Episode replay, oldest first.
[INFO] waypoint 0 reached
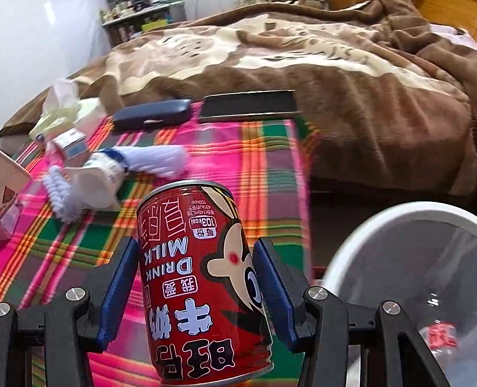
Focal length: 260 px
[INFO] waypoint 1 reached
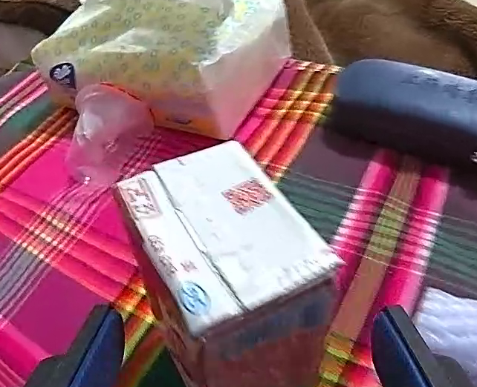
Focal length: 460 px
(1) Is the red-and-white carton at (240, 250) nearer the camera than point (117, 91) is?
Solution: Yes.
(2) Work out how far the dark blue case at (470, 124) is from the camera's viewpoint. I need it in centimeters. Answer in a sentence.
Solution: It's 18.7cm away.
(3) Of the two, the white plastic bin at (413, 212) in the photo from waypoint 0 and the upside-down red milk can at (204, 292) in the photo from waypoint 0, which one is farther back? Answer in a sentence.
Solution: The more distant is the white plastic bin.
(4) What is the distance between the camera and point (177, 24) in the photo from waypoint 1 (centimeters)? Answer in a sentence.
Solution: The depth is 22.2cm.
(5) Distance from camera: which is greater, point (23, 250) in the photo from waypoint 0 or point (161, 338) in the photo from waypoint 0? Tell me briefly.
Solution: point (23, 250) in the photo from waypoint 0
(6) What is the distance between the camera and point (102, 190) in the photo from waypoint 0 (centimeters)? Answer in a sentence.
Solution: It's 25.2cm away.
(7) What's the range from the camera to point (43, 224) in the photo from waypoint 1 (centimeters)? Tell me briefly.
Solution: 21.0cm from the camera.
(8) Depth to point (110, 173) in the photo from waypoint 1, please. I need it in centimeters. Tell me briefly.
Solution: About 21.9cm from the camera.
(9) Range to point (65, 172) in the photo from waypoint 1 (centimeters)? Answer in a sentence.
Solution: I'd estimate 23.5cm.
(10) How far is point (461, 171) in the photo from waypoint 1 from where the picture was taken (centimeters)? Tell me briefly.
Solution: About 19.6cm from the camera.
